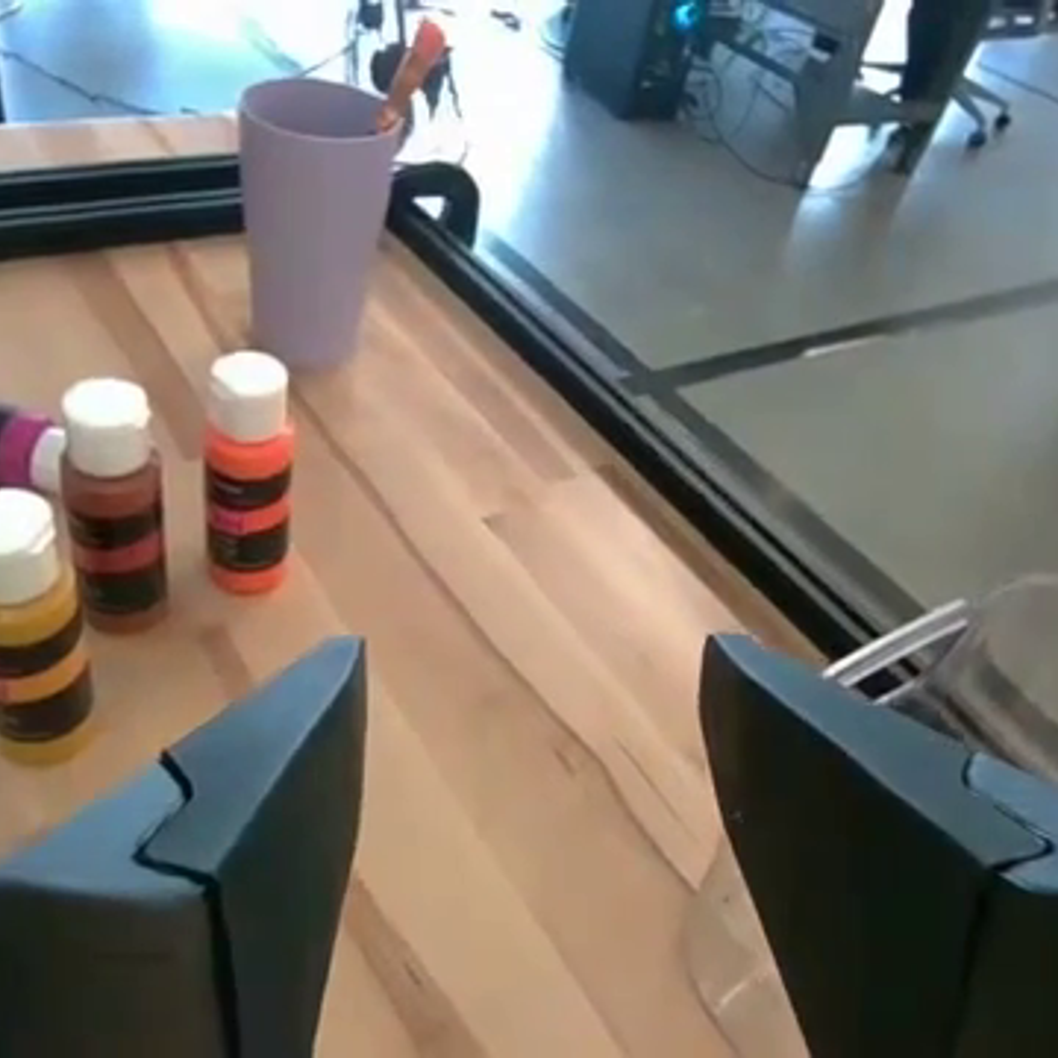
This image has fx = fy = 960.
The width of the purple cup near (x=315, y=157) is 68mm.
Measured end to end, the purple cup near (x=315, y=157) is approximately 143mm.
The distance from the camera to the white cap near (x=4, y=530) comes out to 265mm.
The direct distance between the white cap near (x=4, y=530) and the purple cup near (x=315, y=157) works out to 246mm.
